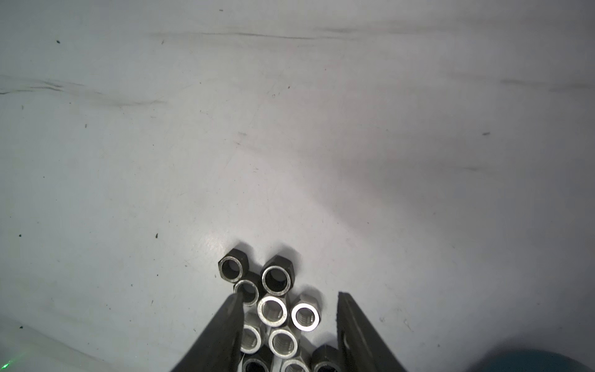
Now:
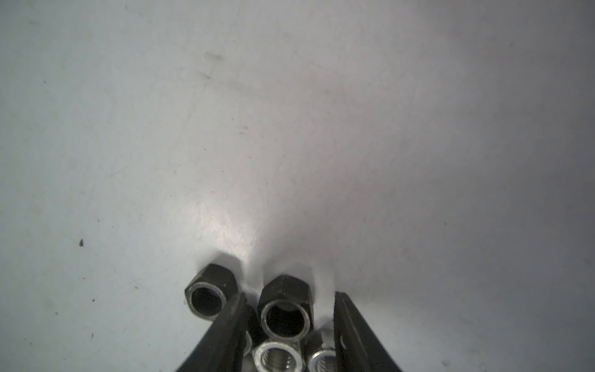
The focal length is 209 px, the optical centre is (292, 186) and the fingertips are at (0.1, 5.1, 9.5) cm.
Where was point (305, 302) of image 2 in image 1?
[287, 268]
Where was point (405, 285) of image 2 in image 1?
[350, 262]
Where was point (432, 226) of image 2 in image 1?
[361, 224]
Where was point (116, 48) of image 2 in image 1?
[193, 129]
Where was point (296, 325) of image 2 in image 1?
[283, 283]
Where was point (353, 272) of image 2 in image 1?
[318, 254]
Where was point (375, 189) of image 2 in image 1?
[327, 203]
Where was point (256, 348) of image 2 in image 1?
[259, 301]
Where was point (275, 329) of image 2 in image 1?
[270, 286]
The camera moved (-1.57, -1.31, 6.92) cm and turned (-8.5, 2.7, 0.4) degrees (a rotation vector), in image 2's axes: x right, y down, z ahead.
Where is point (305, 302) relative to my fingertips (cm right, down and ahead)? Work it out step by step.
Match in image 1: (287, 268)
Lens distortion: small
Without the rotation = (287, 268) rotated by (8.5, -2.7, -0.4) degrees = (278, 234)
Shift in y = 234 − 302 = -68 px
Pixels from centre = 234 − 186 = 48 px
Depth = (focal length × move down − pixels from centre × move ahead) / shift = (209 × (-1.31) − 48 × 6.92) / (-68) = (-273.79 − 332.16) / (-68) = -605.95 / (-68) = 8.9 cm
Right of the camera ≈ 0.6 cm
Down from the camera ≈ 4.6 cm
From the fingertips = (right, down, depth) − fingertips = (0.6, 4.6, 8.9) − (0.1, 5.1, 9.5) = (0.5, -0.5, -0.6) cm
Between the fingers? yes
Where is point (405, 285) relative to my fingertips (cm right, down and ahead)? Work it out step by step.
Match in image 1: (350, 262)
Lens distortion: small
Without the rotation = (350, 262) rotated by (8.5, -2.7, -0.4) degrees = (338, 227)
Shift in x = 338 − 405 = -67 px
Pixels from centre = 338 − 292 = 46 px
Depth = (focal length × move right − pixels from centre × move ahead) / shift = (209 × (-1.57) − 46 × 6.92) / (-67) = (-328.13 − 318.32) / (-67) = -646.45 / (-67) = 9.6 cm
Right of the camera ≈ 5.2 cm
Down from the camera ≈ 4.3 cm
From the fingertips = (right, down, depth) − fingertips = (5.2, 4.3, 9.6) − (0.1, 5.1, 9.5) = (5.1, -0.8, 0.1) cm
Between the fingers? no
